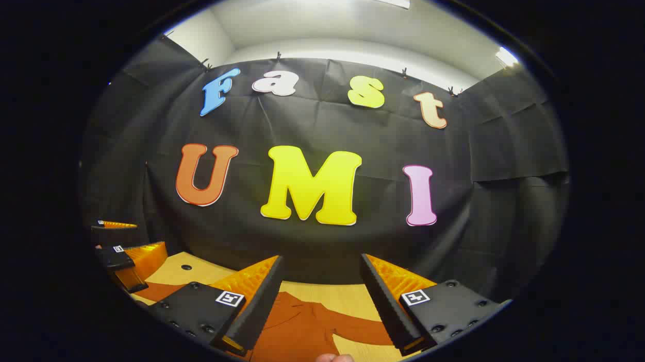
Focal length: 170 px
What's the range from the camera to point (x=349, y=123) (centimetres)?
Somewhere near 50cm.
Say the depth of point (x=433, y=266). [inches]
Approximately 19in.
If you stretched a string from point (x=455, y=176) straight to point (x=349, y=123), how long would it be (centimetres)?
Somewhere around 48cm.
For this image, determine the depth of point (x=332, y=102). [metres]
Roughly 0.49m from the viewpoint.
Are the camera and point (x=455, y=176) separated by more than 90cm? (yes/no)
no
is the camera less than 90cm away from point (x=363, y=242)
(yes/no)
yes
